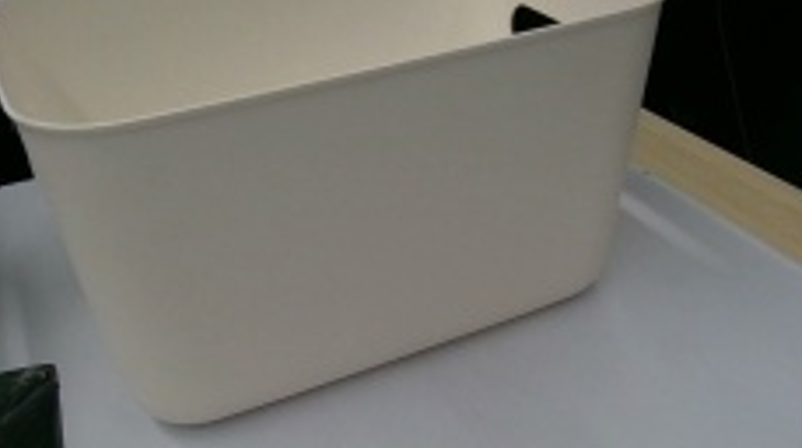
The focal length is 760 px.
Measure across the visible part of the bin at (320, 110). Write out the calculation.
Physical size: about 23.4 cm
Edge pixels: (56, 214), (640, 98)
Size in the image = sqrt((640 - 56)^2 + (214 - 98)^2) = 595 px
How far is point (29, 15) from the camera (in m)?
0.350
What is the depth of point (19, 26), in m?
0.345
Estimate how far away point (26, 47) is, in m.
0.351
